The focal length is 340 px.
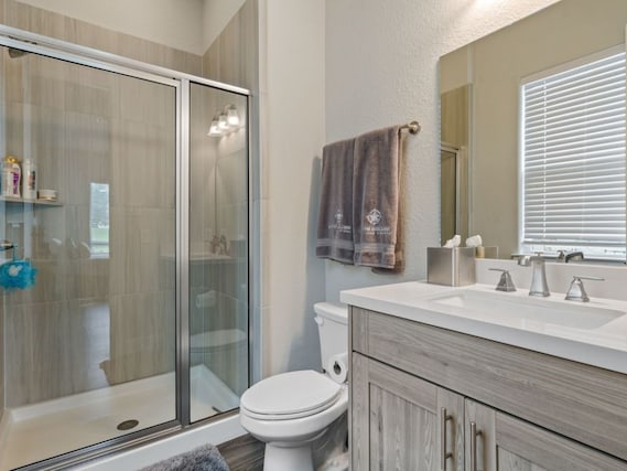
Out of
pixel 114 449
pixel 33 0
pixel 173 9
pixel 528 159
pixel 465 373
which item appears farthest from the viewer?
pixel 173 9

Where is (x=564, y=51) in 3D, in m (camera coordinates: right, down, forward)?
(0.81, -0.59, 1.12)

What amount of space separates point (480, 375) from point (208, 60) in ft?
8.68

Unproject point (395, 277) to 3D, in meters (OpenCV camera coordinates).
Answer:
(0.39, 0.20, 1.66)

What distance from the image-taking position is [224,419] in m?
1.78

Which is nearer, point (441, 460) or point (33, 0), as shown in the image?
point (441, 460)

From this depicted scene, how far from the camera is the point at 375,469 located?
1047 mm

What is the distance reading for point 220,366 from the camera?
79.4 inches

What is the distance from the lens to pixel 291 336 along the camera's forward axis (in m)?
1.94

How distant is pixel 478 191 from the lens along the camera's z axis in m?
1.34

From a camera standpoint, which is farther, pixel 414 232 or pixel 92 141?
pixel 92 141

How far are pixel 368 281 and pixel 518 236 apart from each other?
0.77 meters

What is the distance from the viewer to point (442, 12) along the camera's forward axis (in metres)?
1.46

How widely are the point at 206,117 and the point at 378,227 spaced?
1148 mm

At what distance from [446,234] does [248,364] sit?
4.19 ft

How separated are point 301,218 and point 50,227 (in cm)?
136

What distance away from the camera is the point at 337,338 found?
163 centimetres

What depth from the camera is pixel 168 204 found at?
1933 mm

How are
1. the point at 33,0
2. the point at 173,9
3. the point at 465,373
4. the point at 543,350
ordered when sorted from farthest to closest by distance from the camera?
the point at 173,9 > the point at 33,0 > the point at 465,373 > the point at 543,350

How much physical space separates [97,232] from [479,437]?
83.1 inches

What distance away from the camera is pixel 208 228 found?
6.45 feet

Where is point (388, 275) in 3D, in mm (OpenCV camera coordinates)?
(365, 194, 1687)

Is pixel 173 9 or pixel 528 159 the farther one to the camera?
pixel 173 9
